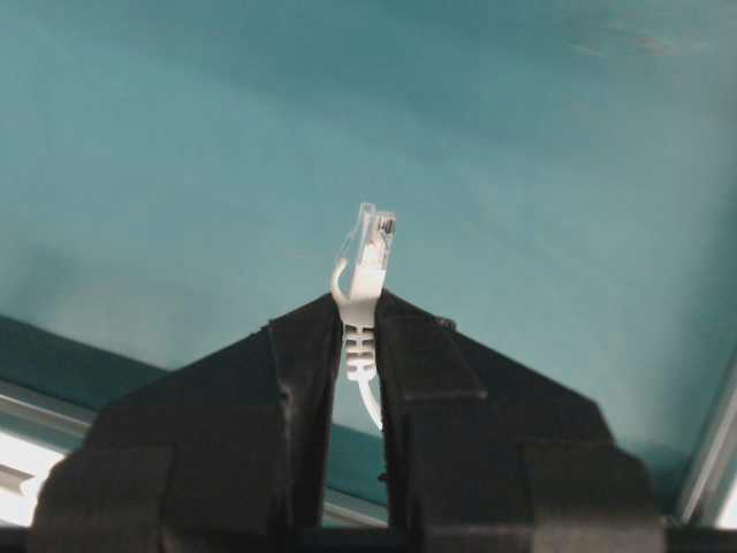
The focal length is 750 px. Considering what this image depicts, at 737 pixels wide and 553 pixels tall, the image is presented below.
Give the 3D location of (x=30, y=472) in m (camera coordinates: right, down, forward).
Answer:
(-0.101, 0.056, 0.226)

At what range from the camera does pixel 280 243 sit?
233 millimetres

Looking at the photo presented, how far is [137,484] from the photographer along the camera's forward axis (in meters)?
0.070

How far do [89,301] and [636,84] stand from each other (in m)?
0.181

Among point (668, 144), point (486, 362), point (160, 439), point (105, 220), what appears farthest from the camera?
point (105, 220)

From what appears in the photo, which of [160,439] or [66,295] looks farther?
[66,295]

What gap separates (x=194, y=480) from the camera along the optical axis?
7.2 cm

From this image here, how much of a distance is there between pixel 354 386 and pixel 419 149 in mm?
77

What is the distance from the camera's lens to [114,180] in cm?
23.6

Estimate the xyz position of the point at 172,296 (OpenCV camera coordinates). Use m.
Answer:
(-0.061, 0.003, 0.240)

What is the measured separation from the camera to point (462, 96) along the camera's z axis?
0.219m

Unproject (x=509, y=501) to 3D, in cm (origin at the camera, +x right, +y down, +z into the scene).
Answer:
(1.4, 2.0, 7.0)

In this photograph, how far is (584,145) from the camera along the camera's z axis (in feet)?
0.711

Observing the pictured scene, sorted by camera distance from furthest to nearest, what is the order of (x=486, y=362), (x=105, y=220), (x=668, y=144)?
(x=105, y=220), (x=668, y=144), (x=486, y=362)

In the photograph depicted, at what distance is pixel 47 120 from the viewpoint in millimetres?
235

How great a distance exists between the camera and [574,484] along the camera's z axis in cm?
7.2

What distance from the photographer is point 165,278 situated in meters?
0.239

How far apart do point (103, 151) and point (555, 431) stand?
0.634 ft

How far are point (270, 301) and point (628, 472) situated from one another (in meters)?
0.172

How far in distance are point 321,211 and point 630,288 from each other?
95 mm

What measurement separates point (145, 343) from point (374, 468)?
8.5 cm

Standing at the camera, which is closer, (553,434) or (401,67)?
(553,434)

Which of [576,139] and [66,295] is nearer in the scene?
[576,139]
